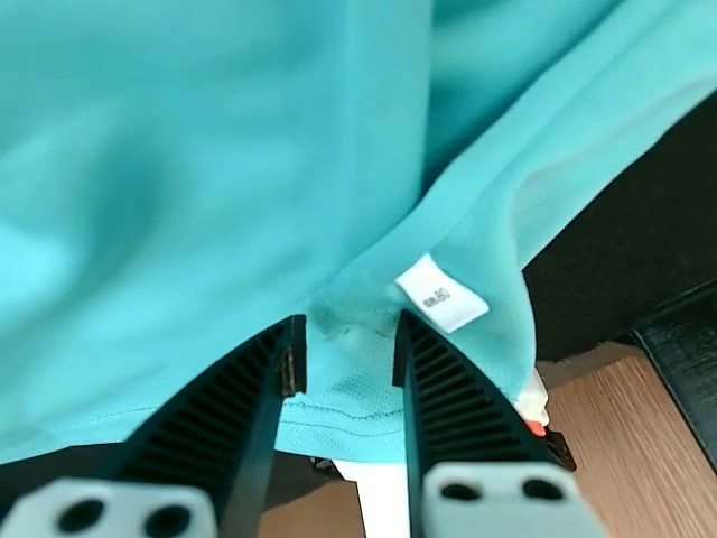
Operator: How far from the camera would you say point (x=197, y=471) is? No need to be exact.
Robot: 8 centimeters.
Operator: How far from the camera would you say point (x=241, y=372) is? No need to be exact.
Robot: 11 centimeters.
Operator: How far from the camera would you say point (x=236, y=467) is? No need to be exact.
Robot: 9 centimeters.
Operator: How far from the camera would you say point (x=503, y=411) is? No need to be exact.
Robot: 9 centimeters.
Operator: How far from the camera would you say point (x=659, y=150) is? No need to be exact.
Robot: 14 centimeters.
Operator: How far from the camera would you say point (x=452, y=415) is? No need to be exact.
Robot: 9 centimeters.
